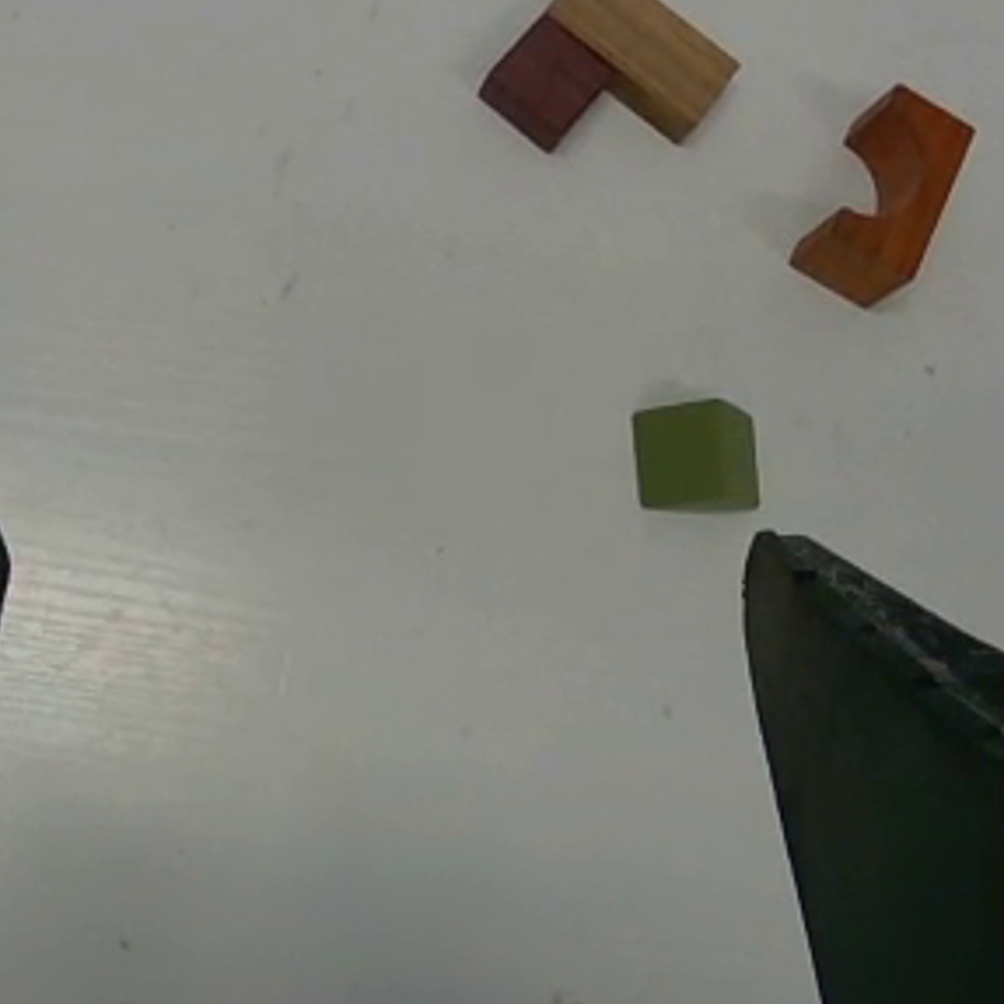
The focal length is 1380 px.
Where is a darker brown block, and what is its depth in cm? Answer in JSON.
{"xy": [547, 75], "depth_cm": 41.7}
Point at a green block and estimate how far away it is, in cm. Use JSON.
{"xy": [694, 449], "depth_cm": 40.0}
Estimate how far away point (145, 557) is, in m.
0.371
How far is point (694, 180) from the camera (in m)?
0.435
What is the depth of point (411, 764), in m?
0.372
